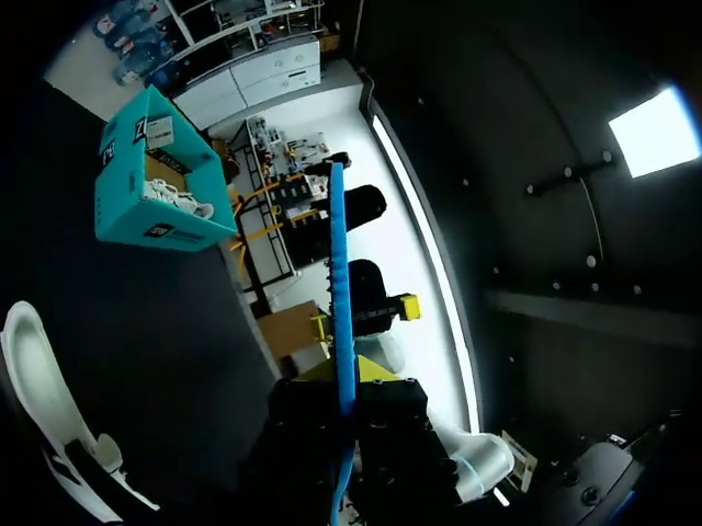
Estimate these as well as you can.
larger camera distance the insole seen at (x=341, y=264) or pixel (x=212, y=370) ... pixel (x=212, y=370)
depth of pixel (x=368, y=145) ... 3.33 metres
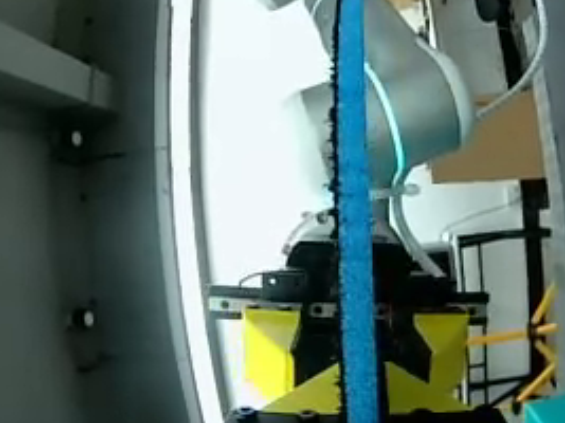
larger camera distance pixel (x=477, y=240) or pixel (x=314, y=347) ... pixel (x=477, y=240)
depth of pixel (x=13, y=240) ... 2.47 metres
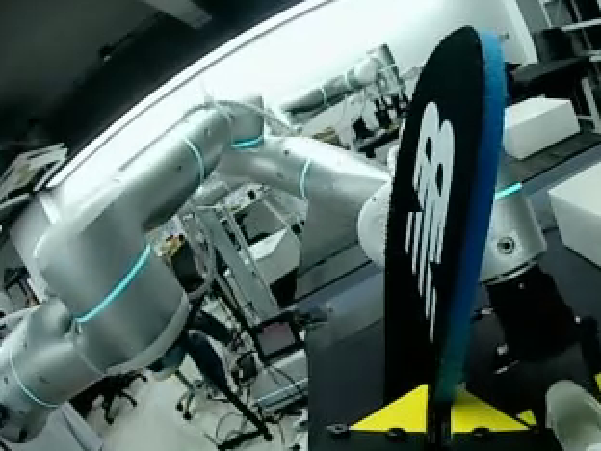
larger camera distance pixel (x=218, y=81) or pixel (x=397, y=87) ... pixel (x=218, y=81)
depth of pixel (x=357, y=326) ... 1.00 metres
